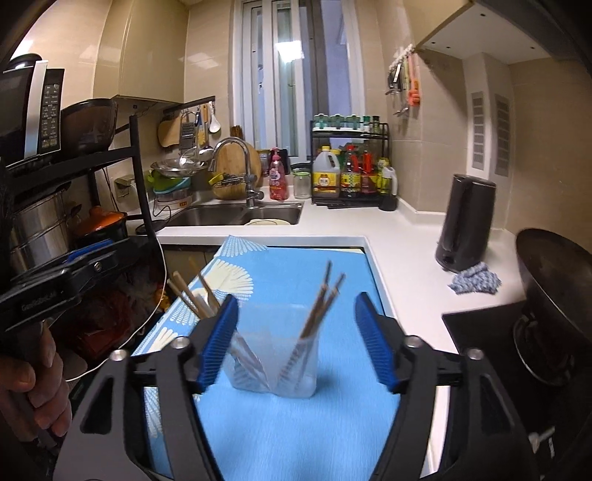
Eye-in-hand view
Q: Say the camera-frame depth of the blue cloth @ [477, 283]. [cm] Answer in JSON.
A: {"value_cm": 40.4}
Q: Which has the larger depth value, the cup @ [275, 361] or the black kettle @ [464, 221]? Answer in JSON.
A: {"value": "black kettle"}
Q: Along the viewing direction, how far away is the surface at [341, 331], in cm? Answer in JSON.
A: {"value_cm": 42.7}
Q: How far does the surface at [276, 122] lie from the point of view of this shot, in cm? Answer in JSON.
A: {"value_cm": 122.9}
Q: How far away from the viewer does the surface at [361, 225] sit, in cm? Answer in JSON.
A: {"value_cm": 82.9}
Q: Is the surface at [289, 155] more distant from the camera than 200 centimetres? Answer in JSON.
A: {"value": false}
